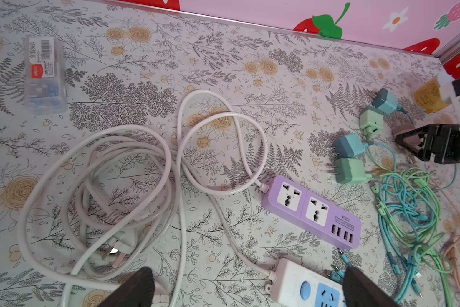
how much further forward from the jaw tips to the purple power strip at pixel (288, 200)
(A) 19 centimetres (B) 11 centimetres
-> (A) 19 centimetres
to reach the purple power strip at pixel (288, 200) do the jaws go right?
(A) No (B) Yes
-> (B) Yes
Give me the fingertip distance to the white power strip at pixel (310, 293).
(A) 7 centimetres (B) 15 centimetres (C) 10 centimetres (D) 22 centimetres
-> (D) 22 centimetres
